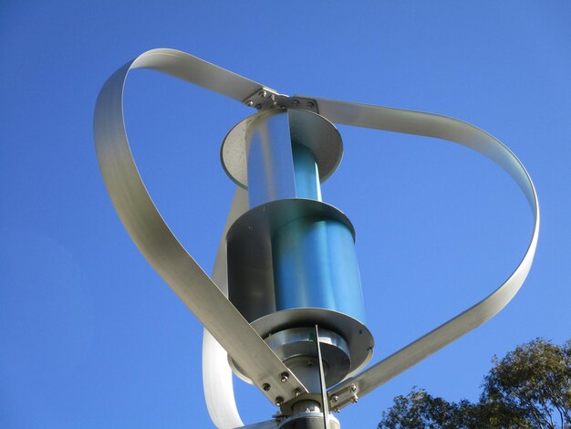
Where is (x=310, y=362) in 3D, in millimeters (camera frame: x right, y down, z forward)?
(169, 1000, 4996)

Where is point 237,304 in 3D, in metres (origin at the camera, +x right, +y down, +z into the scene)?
(-0.38, 0.70, 5.80)

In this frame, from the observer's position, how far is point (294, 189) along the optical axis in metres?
5.77

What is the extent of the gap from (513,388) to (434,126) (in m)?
15.0

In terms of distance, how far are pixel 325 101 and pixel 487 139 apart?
1520 millimetres

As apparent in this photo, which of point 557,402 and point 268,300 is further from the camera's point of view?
point 557,402

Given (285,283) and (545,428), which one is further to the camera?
(545,428)

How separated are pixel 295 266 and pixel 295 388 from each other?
3.43ft

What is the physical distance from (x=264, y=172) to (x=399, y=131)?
5.05 ft

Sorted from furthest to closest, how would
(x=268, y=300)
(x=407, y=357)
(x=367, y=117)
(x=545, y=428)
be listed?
1. (x=545, y=428)
2. (x=367, y=117)
3. (x=268, y=300)
4. (x=407, y=357)

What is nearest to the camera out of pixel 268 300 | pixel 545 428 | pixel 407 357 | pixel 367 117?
pixel 407 357

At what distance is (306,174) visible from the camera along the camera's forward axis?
20.9 feet

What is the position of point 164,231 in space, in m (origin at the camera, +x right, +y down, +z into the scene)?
(-0.67, 0.09, 4.12)

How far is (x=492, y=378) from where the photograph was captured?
67.0 ft

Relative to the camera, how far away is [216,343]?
693 cm

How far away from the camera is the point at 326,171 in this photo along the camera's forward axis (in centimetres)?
693

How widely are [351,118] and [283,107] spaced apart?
0.69m

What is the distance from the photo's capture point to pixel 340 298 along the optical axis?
5.14m

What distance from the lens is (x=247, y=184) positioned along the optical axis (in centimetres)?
653

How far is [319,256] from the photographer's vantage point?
536 centimetres

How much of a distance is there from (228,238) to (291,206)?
579 mm

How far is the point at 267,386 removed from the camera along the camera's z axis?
4539 mm

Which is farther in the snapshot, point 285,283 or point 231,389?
point 231,389
